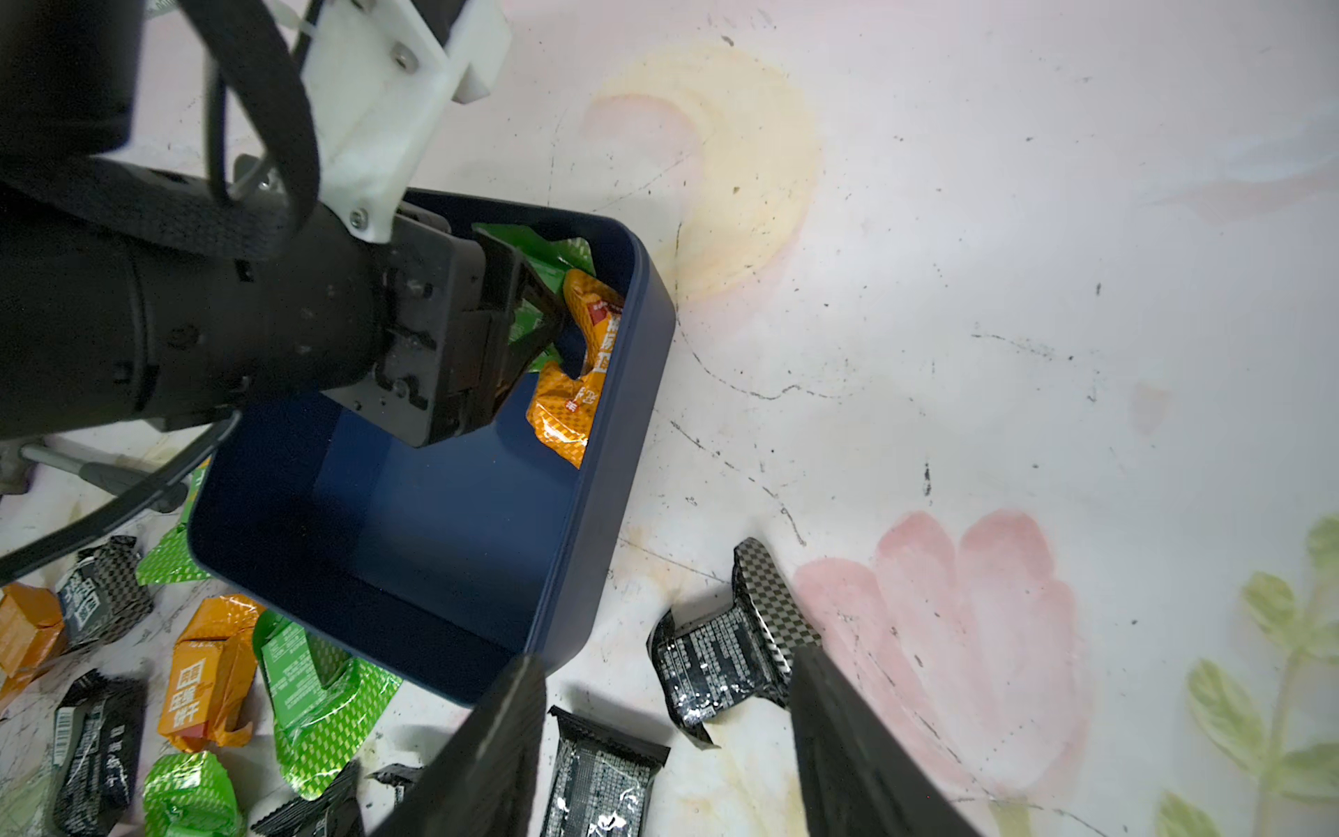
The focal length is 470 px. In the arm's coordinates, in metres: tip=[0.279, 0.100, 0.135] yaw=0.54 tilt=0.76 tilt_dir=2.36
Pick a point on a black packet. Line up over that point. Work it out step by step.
Black packet: at (724, 649)
Where the gripper would land: (722, 614)
Gap right in the image: about 0.000 m
Gap up in the image: about -0.013 m
Image right, in the arm's axes = (cos(yaw), sin(yaw)) = (cos(0.54), sin(0.54)) = (0.858, 0.514)
Image up, in the arm's axes = (-sin(yaw), cos(yaw)) = (-0.514, 0.858)
Move = gap right * image right + gap up * image up = 0.000 * (0.858, 0.514) + (-0.013) * (-0.514, 0.858) = (0.007, -0.011) m
Goal = tip + move = (0.279, 0.100) + (0.007, -0.011) = (0.286, 0.089) m
Length of the move = sqrt(0.007^2 + (-0.011)^2) = 0.013 m
Lined up before the move (within 0.02 m)? 0.013 < 0.02, so yes
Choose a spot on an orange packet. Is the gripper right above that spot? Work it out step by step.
Orange packet: at (572, 405)
Where the gripper would land: (722, 614)
Gap right in the image: about -0.064 m
Gap up in the image: about 0.082 m
Image right, in the arm's axes = (cos(yaw), sin(yaw)) = (cos(0.54), sin(0.54)) = (0.858, 0.514)
Image up, in the arm's axes = (-sin(yaw), cos(yaw)) = (-0.514, 0.858)
Move = gap right * image right + gap up * image up = -0.064 * (0.858, 0.514) + 0.082 * (-0.514, 0.858) = (-0.097, 0.037) m
Goal = tip + move = (0.279, 0.100) + (-0.097, 0.037) = (0.182, 0.137) m
Length of the move = sqrt((-0.097)^2 + 0.037^2) = 0.104 m
Lined up (within 0.02 m)? 0.104 >= 0.02, so no
